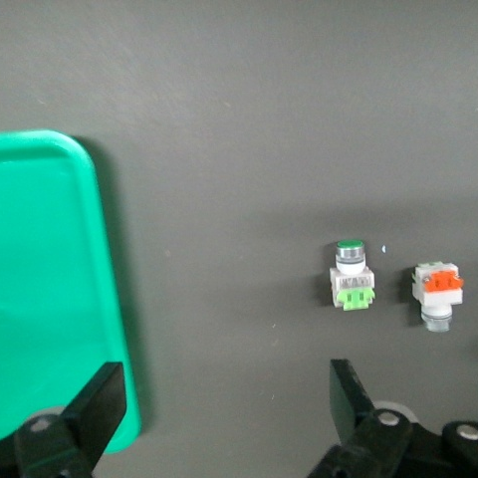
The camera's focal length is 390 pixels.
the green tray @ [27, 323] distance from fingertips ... 32.1cm.
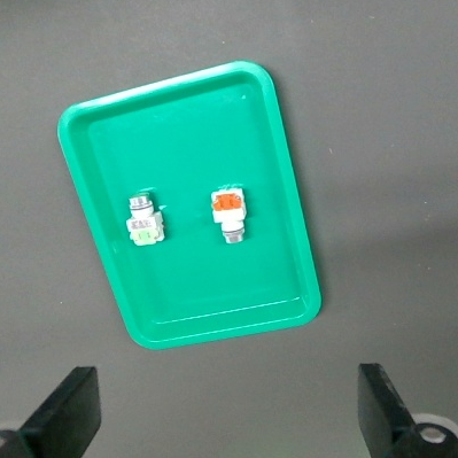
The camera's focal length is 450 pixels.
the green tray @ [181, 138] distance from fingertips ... 42.2cm.
